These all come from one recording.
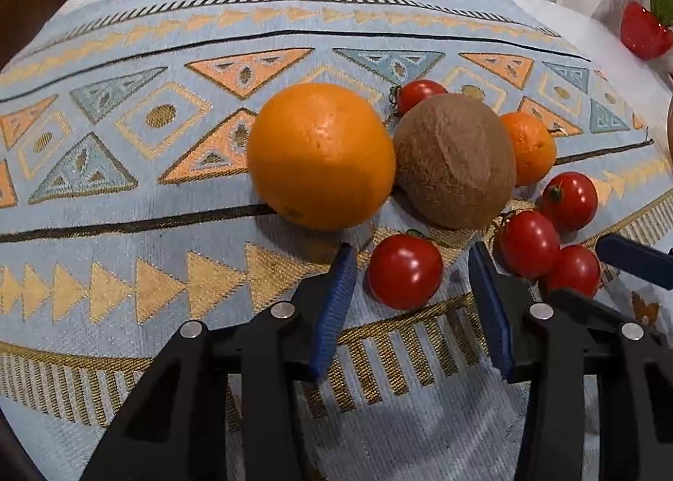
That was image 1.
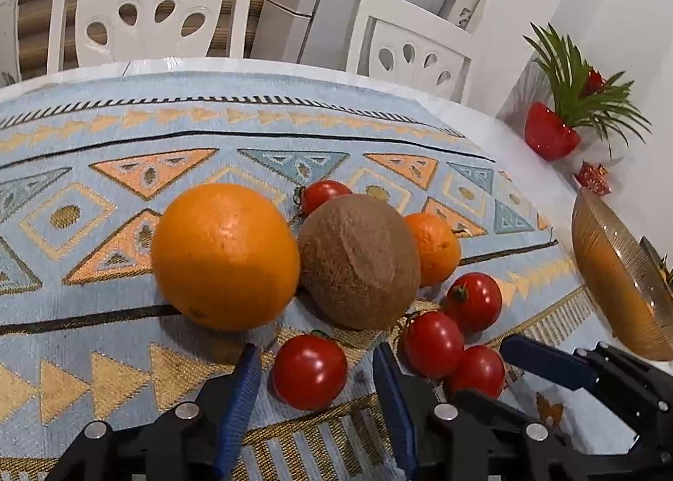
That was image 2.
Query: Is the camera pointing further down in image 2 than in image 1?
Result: no
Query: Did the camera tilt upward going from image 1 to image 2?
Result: yes
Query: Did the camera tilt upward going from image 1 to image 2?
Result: yes
